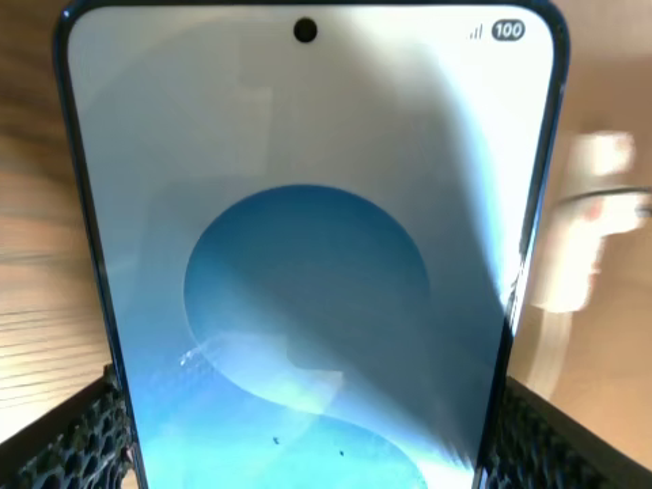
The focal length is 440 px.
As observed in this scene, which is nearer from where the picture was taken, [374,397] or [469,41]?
[469,41]

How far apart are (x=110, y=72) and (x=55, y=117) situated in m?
0.090

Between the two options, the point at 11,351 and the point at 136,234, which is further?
the point at 11,351

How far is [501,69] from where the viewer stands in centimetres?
6.4

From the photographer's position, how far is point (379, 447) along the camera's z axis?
87 mm

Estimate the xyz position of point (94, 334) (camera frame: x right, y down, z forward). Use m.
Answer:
(-0.085, 0.033, 0.159)

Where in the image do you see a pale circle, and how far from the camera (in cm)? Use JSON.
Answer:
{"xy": [309, 273], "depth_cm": 7.5}

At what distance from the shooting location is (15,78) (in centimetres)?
12.4

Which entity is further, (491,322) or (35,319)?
(35,319)

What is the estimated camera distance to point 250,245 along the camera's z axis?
0.073 m

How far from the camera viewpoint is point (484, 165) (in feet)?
0.225

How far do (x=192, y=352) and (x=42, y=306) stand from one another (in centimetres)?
9.6

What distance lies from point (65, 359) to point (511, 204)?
15.5 cm

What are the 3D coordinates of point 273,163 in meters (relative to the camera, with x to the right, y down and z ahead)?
(-0.008, -0.013, 0.068)

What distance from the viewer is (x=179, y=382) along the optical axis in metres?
0.081

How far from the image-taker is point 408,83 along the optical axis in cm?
6.5

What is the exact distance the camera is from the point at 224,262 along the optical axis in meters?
0.074

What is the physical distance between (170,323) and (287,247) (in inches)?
1.00
